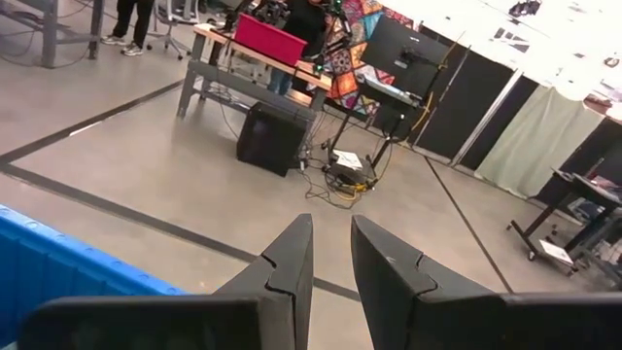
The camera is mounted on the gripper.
In three-dimensional space, how far apart are the spot at pixel (542,27) and the spot at pixel (406,121)? Answer: Roughly 275 centimetres
In three-dimensional space, how far apart are the spot at pixel (526,94) and the spot at pixel (155,147)? Answer: Roughly 517 centimetres
In three-dimensional space, how far apart are the spot at pixel (181,179) and the spot at pixel (239,168)? Answer: Roughly 61 centimetres
Is the spot at pixel (569,251) nearer to the point the photo was taken from than the spot at pixel (526,94)? Answer: Yep
Determine whether the spot at pixel (406,121) is positioned at a distance of less than 400 centimetres from the camera. Answer: Yep
In terms of depth, which comes first from the camera: the spot at pixel (542,27) or the spot at pixel (155,147)? Answer: The spot at pixel (155,147)
What distance separates the spot at pixel (239,168) from the camera? Answer: Roughly 297 centimetres
Distance of the spot at pixel (181,179) from the lens? Answer: Roughly 249 centimetres
